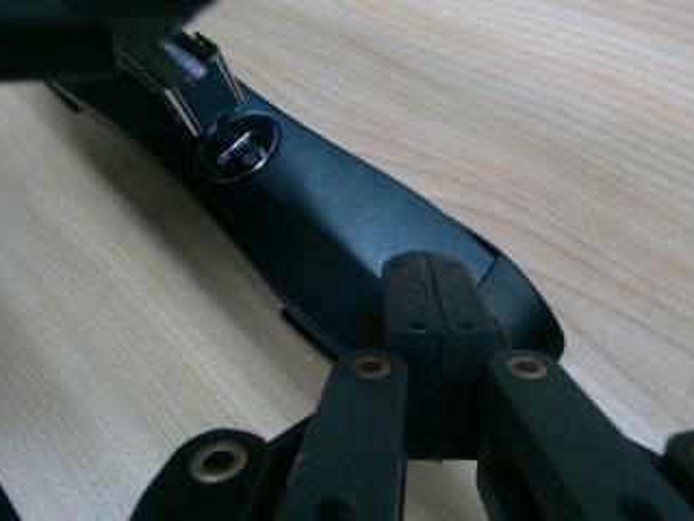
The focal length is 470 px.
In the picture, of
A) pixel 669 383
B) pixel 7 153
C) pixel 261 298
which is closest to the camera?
pixel 669 383

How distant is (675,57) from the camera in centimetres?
15.6

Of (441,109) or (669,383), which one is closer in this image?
(669,383)

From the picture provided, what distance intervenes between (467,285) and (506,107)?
10.4 centimetres

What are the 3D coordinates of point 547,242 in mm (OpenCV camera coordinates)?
(59, -5, 134)

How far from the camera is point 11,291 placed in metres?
0.160

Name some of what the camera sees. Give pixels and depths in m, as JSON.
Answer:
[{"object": "staple channel", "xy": [178, 66], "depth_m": 0.124}, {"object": "metal anvil", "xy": [235, 148], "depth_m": 0.147}]

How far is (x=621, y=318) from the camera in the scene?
120 mm

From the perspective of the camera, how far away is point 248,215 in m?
0.143

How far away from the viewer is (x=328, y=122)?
0.559ft

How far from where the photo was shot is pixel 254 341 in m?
0.137

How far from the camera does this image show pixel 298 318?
0.133 metres

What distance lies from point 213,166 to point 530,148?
10.1 centimetres

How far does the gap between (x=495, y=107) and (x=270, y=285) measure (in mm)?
98

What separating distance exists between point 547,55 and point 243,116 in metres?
0.111

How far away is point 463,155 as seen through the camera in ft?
0.504

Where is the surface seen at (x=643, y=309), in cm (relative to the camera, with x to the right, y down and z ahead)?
(7.9, 1.3, 12.0)

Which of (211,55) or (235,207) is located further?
(235,207)
